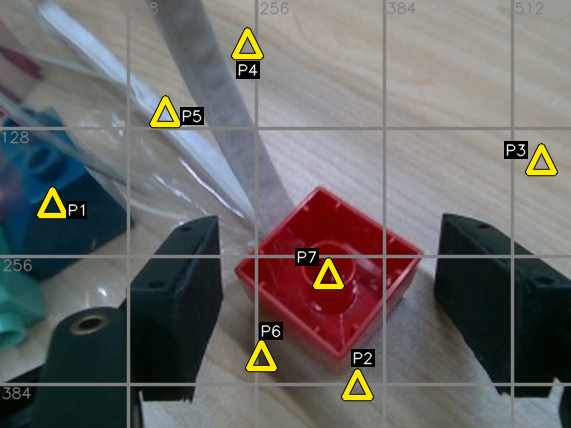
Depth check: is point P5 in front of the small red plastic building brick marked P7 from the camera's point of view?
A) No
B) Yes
A

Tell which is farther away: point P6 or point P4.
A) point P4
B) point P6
A

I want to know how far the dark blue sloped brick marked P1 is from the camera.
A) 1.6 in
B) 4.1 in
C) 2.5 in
B

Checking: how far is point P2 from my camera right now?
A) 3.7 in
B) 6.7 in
A

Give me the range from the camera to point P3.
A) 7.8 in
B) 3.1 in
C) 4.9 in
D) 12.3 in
C

